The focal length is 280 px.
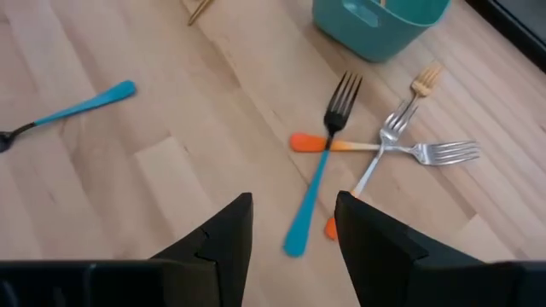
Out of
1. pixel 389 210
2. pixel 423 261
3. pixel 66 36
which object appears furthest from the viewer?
pixel 66 36

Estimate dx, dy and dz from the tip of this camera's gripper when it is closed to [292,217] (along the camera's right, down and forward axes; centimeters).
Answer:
(1.0, 4.0, 15.6)

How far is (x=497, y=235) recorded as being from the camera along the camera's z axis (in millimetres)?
286

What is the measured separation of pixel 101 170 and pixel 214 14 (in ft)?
0.760

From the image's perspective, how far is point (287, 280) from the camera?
243 millimetres

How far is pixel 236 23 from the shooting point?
348 millimetres

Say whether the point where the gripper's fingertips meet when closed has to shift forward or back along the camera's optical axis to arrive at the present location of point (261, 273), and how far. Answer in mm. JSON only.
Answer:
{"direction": "forward", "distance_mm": 133}

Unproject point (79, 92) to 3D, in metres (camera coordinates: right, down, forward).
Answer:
(-0.199, -0.065, 0.285)

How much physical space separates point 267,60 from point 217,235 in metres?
0.295

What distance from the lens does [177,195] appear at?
0.848 ft

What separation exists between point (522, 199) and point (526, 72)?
0.202 m

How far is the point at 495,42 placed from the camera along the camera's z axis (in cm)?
40.3

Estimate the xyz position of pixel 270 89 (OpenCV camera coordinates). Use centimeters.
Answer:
(0.0, -7.5, 31.7)

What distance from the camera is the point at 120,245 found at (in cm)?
23.6

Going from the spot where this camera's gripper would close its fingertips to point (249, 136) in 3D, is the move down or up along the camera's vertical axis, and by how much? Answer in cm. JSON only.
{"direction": "up", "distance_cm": 3.8}

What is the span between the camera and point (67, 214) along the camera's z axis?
240 millimetres

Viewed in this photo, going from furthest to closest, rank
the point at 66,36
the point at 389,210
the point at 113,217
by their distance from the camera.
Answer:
1. the point at 66,36
2. the point at 389,210
3. the point at 113,217

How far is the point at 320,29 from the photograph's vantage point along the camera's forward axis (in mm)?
363

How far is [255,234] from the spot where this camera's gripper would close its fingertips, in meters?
0.157

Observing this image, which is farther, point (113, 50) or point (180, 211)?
point (113, 50)

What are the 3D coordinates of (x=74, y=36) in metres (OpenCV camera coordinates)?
(-0.222, -0.135, 0.310)

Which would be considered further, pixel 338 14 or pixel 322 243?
pixel 338 14

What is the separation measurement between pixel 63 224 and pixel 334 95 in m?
0.298

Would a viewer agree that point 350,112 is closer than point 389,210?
No

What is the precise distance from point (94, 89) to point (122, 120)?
4.9cm

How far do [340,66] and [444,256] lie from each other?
317 mm

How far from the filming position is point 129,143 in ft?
0.890
